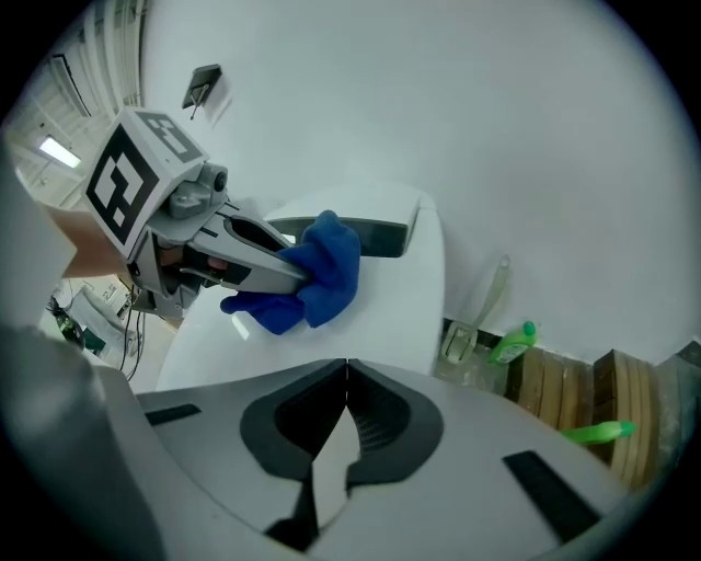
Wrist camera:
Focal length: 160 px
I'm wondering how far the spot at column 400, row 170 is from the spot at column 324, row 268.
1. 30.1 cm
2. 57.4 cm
1
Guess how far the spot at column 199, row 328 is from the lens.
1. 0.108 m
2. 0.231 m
2
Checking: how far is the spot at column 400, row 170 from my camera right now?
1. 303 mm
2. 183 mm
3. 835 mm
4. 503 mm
1
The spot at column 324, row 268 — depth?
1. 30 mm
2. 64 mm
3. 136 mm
3
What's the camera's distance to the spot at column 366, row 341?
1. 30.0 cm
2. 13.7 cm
2
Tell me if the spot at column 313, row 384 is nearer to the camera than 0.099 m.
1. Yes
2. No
1
